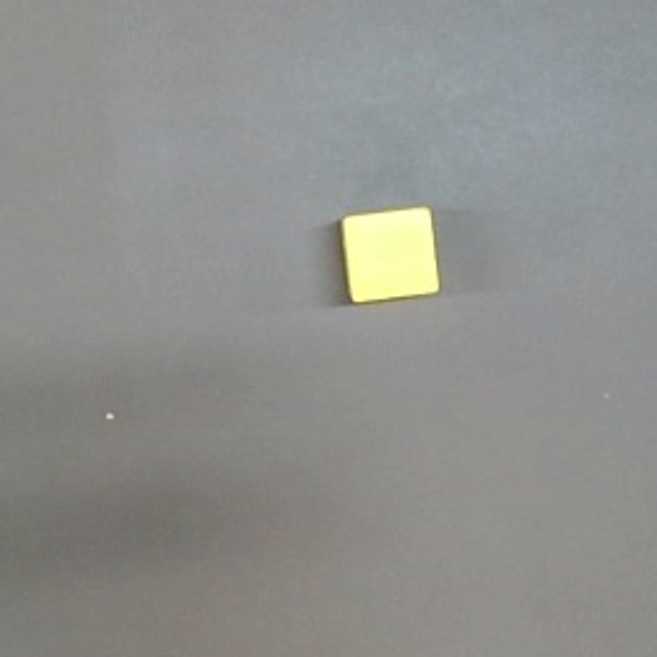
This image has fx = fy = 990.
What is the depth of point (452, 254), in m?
0.604
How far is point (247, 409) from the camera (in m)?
0.618
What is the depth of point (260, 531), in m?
0.627
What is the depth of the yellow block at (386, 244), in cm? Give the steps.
Physical size ≈ 5.3 cm
Endpoints: (382, 209), (393, 299)
Apparent size = sqrt((393 - 382)^2 + (299 - 209)^2) = 91 px
Distance from the camera = focal length * physical size / apparent size = 990 * 5.3 / 91 = 57.7 cm
